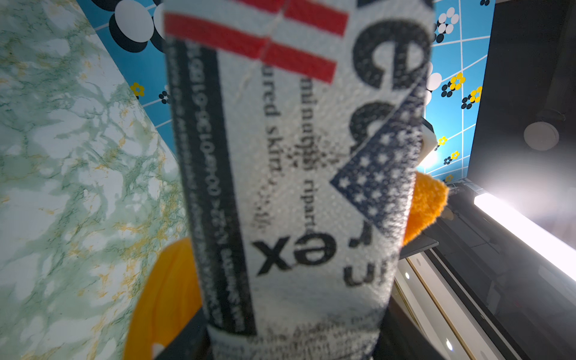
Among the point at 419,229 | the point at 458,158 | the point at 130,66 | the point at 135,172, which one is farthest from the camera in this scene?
the point at 458,158

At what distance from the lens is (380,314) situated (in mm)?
66

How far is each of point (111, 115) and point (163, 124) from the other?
13.4 cm

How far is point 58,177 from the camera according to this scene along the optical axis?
0.292 meters

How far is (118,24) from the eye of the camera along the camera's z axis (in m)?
0.442

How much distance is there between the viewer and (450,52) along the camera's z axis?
21.84 inches

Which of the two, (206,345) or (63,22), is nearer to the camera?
(206,345)

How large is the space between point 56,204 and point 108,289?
14.1 cm

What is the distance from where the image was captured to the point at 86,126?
352mm

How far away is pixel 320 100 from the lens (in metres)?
0.048

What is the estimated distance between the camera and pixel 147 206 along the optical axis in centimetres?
43.6

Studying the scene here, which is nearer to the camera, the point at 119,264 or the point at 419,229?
the point at 419,229

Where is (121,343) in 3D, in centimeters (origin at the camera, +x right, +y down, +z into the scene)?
(-27.2, 25.2, 31.4)

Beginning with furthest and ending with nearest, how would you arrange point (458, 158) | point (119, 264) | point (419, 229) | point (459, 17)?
point (458, 158), point (459, 17), point (119, 264), point (419, 229)

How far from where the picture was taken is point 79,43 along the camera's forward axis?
0.381 meters

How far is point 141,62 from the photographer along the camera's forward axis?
478 mm

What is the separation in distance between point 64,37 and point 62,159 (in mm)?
218

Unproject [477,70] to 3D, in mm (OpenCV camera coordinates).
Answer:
(526, -272, 585)

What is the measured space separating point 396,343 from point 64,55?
0.570 meters

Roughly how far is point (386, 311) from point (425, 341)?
12mm

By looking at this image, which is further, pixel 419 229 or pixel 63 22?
pixel 63 22

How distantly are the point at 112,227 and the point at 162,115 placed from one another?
0.962 feet

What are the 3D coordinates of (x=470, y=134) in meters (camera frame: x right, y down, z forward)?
(0.586, -0.111, 0.679)
